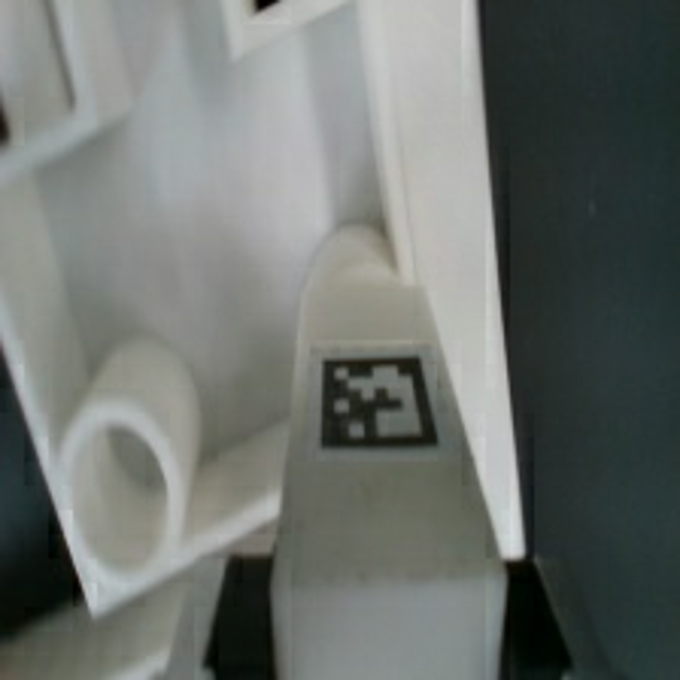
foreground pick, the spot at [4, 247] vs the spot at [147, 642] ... spot at [4, 247]
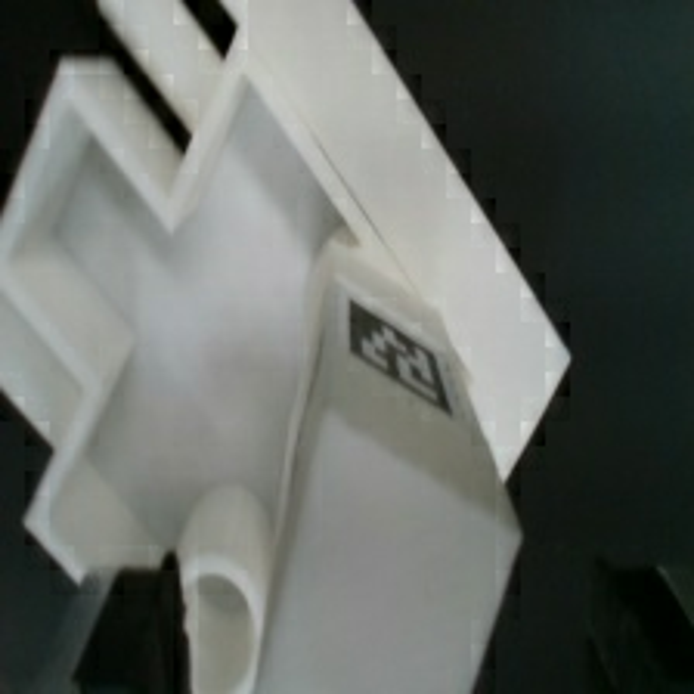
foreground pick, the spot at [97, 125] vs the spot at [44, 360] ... spot at [97, 125]
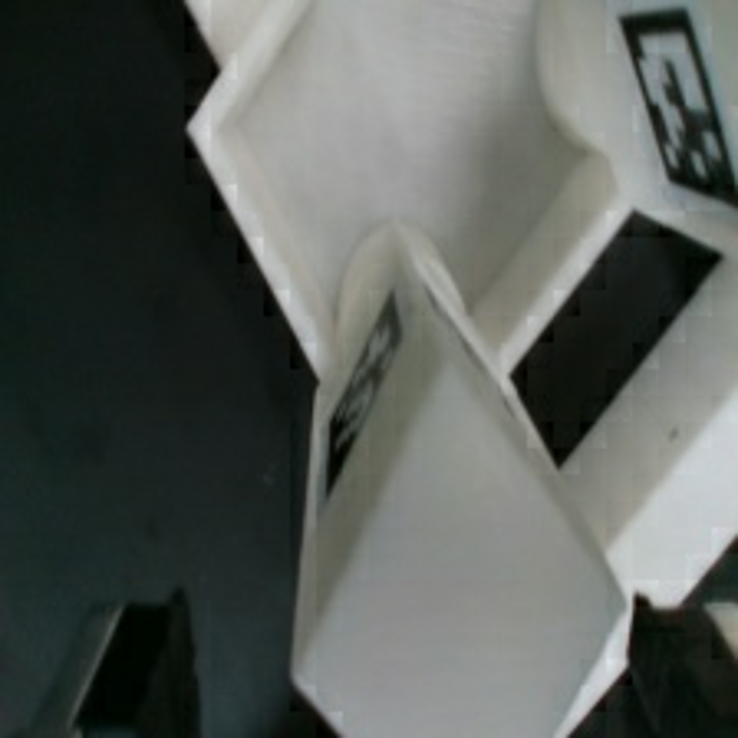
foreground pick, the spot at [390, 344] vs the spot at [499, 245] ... spot at [390, 344]
